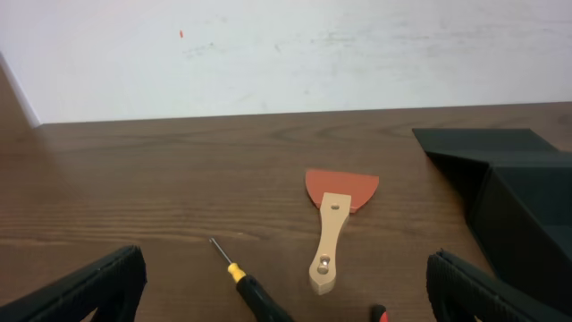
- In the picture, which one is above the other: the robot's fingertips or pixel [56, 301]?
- The robot's fingertips.
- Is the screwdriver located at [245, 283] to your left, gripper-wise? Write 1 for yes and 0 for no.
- 1
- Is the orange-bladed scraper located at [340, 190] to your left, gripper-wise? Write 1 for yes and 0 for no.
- 0
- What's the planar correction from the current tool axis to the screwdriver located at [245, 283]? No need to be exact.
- 1 in to the left, 5 in down.
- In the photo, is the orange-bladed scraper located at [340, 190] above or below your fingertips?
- Above.
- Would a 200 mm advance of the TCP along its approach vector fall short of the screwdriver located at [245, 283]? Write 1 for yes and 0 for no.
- 0
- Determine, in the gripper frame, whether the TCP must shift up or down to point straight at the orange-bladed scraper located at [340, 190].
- Down.
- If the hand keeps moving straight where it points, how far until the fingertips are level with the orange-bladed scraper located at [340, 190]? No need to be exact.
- Approx. 9 in.
